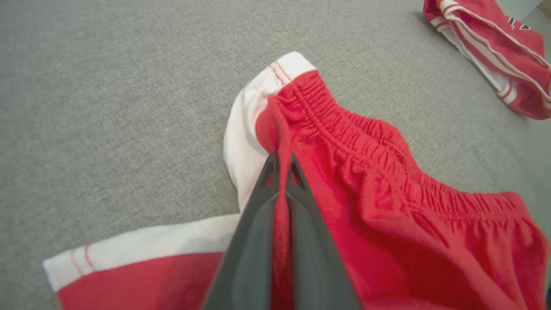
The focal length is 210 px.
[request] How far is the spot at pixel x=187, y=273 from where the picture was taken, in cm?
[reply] 8.5 cm
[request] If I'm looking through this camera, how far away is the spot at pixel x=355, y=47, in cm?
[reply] 19.1 cm
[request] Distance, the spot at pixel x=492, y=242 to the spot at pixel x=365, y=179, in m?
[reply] 0.099 m
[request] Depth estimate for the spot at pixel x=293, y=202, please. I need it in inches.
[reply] 2.9 in
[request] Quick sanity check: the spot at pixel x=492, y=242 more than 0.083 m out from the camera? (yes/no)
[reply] yes
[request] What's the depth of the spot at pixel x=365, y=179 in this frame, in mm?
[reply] 116 mm
